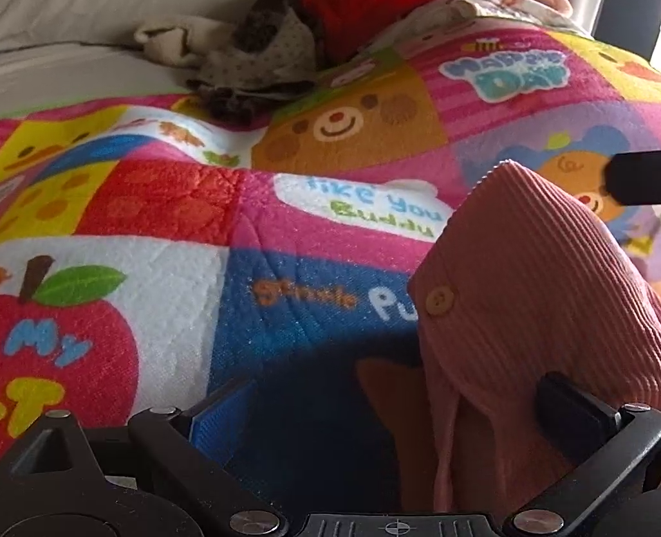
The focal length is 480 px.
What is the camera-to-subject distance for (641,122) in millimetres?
378

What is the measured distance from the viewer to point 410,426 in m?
0.191

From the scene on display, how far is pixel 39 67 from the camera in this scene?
752 mm

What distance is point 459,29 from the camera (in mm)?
577

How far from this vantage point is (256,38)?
0.789 meters

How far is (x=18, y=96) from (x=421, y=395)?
78.5 centimetres

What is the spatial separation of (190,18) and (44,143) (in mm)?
523

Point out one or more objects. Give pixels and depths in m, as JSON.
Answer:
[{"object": "pink garment", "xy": [530, 292], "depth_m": 0.145}, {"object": "quilt", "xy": [138, 228], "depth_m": 0.261}]

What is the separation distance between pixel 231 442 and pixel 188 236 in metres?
0.163

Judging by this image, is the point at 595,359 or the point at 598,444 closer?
the point at 598,444

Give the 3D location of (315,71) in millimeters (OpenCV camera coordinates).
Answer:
(-32, -331, 768)

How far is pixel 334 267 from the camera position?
26.9 centimetres

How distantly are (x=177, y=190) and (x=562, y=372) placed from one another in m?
0.250

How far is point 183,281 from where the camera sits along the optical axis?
0.234 metres

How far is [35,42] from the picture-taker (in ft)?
3.134

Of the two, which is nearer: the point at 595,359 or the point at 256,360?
the point at 595,359

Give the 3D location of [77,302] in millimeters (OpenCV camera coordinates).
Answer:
(-120, 16, 205)

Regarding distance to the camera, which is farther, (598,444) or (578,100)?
(578,100)
